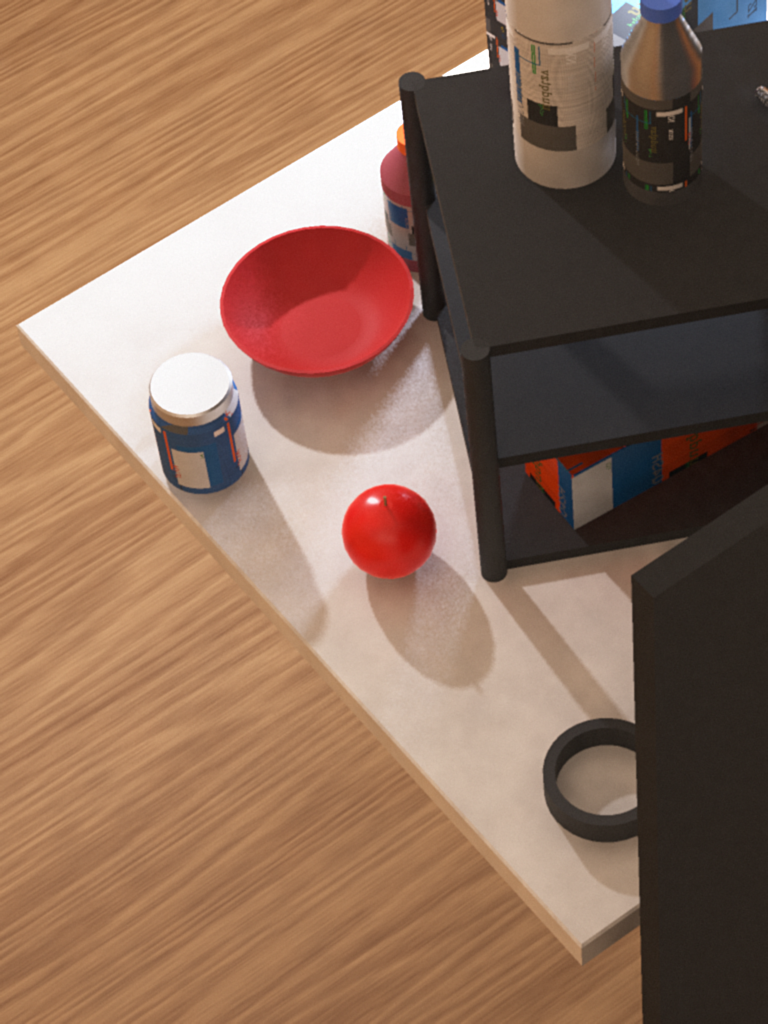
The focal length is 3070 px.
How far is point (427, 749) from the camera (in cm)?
232.0
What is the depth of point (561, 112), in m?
2.220
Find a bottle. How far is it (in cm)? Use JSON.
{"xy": [661, 106], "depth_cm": 218.3}
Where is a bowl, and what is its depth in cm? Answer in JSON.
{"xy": [317, 300], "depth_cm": 259.4}
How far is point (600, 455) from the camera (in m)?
2.373
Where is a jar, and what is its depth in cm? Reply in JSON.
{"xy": [198, 423], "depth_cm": 241.0}
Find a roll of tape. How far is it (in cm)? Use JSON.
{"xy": [559, 757], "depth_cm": 228.4}
